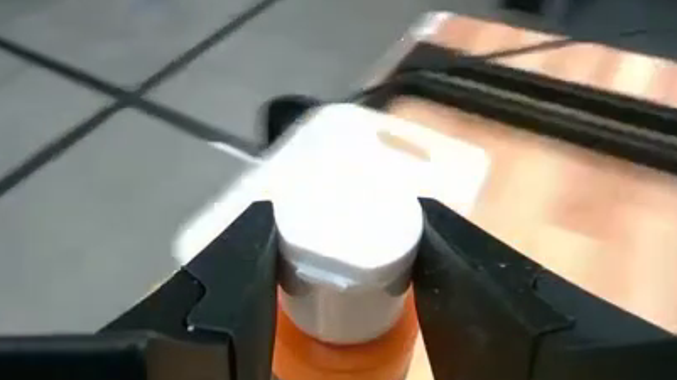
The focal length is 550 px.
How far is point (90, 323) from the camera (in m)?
1.419
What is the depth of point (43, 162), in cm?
193.5
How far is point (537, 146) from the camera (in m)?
0.514
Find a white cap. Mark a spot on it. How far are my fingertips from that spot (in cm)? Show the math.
Where the fingertips would meet: at (349, 229), depth ≈ 11.0 cm
White cap: at (346, 205), depth ≈ 9.6 cm
Forward = object depth − fingertip depth = 9.6 − 11.0 = -1.4 cm
Right of the fingertips ≈ -0.2 cm
Down from the fingertips ≈ -0.6 cm
Distance = √(forward² + right² + down²) = √((-1.4)² + (-0.2)² + (-0.6)²) = 1.5 cm
